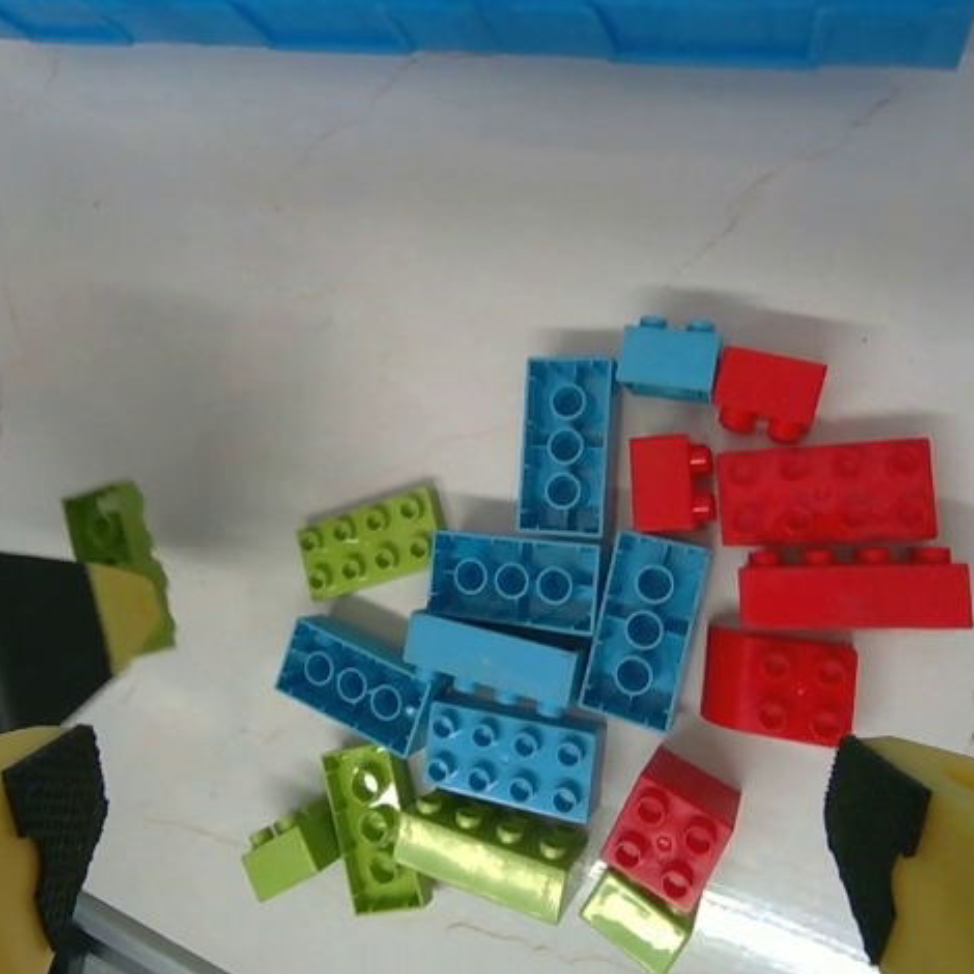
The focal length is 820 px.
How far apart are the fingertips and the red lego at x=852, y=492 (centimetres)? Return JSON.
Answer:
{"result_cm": 20.8}
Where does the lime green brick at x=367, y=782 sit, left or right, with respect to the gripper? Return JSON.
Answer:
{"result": "left"}
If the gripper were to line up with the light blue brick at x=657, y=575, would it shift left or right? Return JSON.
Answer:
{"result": "right"}
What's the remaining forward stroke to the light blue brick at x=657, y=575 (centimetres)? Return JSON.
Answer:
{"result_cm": 16.7}
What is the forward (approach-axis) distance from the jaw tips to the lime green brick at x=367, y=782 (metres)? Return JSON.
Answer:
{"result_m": 0.170}
